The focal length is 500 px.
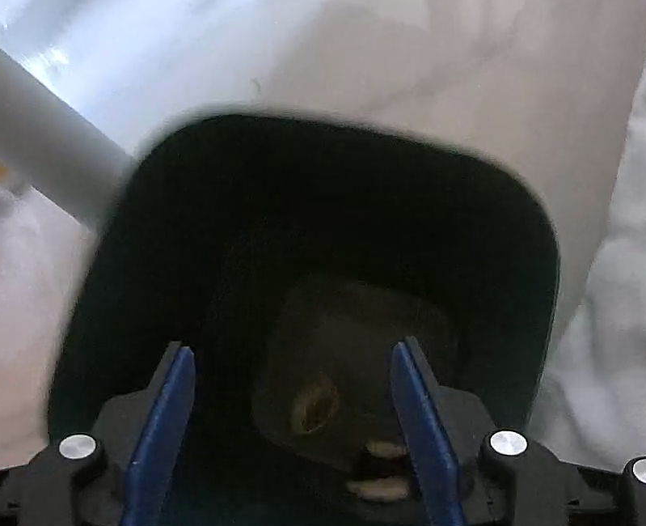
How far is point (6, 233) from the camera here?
58.9 cm

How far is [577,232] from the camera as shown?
46.5 centimetres

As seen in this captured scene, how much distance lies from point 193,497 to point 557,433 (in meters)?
0.216

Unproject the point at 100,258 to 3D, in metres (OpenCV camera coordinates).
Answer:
(-0.115, -0.001, 0.240)

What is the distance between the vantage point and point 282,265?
1.473 ft

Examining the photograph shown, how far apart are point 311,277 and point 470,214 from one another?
251 millimetres

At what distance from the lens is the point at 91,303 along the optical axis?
24.2cm

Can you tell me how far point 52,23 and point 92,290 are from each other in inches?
27.64

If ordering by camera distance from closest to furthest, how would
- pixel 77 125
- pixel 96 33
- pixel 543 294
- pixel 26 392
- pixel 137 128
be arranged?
pixel 543 294 → pixel 77 125 → pixel 26 392 → pixel 137 128 → pixel 96 33

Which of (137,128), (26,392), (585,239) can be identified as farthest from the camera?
(137,128)

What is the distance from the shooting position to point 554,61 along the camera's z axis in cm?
51.9

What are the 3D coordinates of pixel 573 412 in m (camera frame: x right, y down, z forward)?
(0.100, 0.061, 0.175)

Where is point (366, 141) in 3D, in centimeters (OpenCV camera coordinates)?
(2.1, -5.7, 23.1)

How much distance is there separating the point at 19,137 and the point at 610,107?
581 millimetres

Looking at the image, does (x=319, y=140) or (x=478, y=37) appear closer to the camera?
(x=319, y=140)

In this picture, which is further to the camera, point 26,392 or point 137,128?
point 137,128

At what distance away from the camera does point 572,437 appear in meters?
0.164

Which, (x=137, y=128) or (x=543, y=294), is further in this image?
(x=137, y=128)

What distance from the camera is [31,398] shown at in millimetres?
520

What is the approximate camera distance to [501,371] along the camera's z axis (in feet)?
0.847

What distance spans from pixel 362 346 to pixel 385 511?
6.15 inches

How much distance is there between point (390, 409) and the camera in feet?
1.428

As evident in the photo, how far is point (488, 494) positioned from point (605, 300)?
0.170 meters
